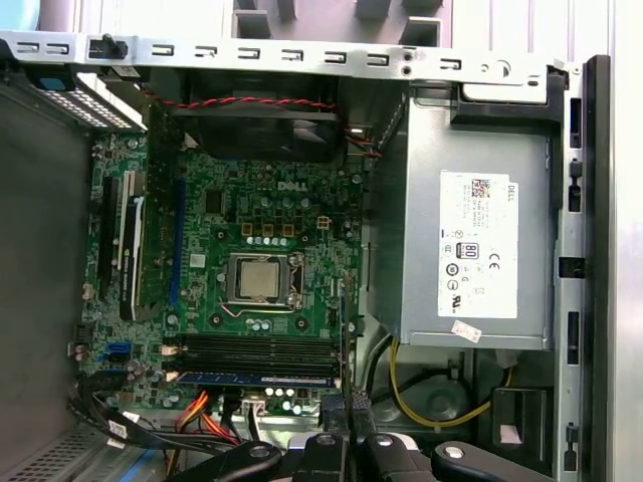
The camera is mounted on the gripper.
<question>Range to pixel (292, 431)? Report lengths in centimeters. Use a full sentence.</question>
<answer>The distance from the camera to pixel (292, 431) is 35.0 cm.</answer>
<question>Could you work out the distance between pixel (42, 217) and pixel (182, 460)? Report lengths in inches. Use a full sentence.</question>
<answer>The Euclidean distance from pixel (42, 217) to pixel (182, 460) measures 9.1 in.</answer>
